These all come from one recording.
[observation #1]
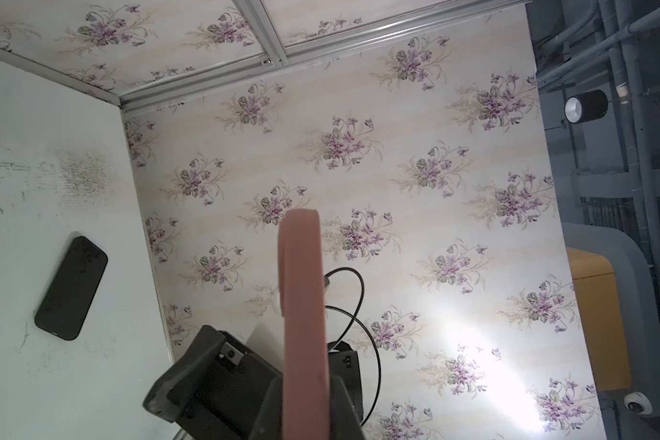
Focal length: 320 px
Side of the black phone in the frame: left.
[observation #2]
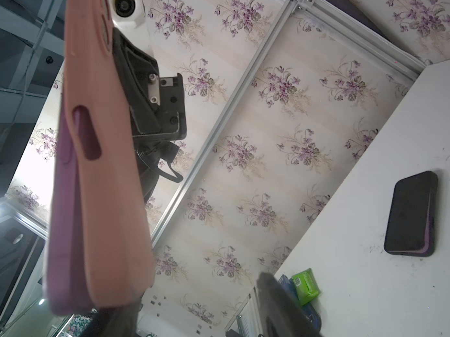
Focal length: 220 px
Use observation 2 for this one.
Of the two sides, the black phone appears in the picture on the right.
